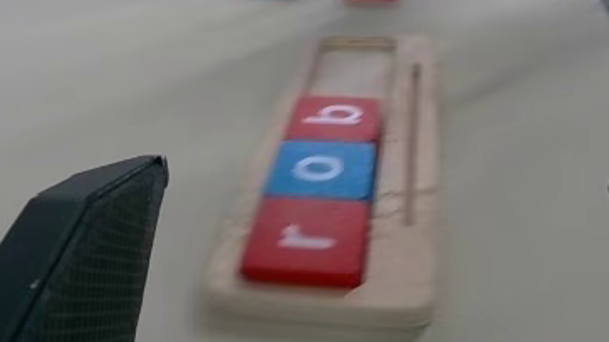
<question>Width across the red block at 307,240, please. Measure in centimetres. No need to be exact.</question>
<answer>3 cm.</answer>
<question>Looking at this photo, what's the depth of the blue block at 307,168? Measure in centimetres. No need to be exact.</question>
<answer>20 cm.</answer>
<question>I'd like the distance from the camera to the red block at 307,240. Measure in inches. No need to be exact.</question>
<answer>7 in.</answer>
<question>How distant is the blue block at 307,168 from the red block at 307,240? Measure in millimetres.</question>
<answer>32 mm.</answer>
